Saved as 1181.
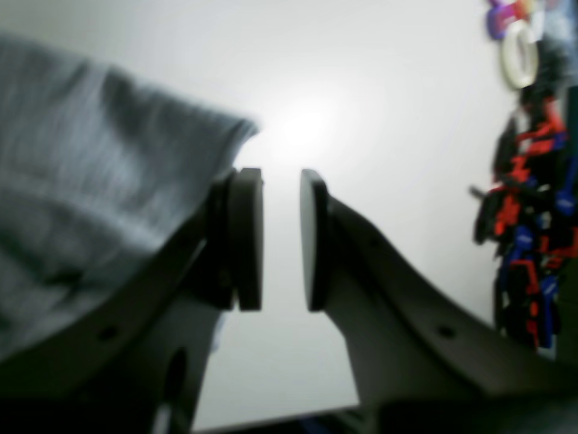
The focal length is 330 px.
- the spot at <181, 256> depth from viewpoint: 0.08 m
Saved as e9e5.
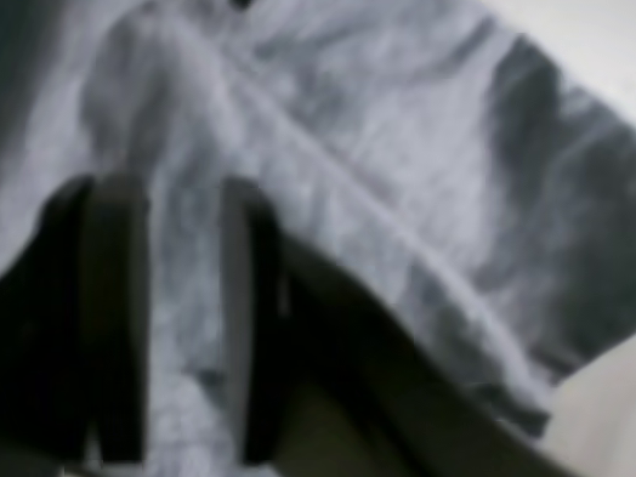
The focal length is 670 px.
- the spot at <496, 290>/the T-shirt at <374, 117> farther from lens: the spot at <496, 290>
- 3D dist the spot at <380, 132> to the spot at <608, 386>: 0.21 m
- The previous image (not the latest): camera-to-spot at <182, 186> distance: 0.20 m
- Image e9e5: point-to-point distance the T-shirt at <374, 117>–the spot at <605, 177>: 0.07 m
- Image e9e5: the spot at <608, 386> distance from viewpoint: 0.33 m
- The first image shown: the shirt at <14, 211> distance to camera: 0.14 m
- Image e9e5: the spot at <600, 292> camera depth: 0.21 m
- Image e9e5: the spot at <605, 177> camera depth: 0.21 m
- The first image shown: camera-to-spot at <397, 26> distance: 0.42 m
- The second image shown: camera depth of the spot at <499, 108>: 0.20 m
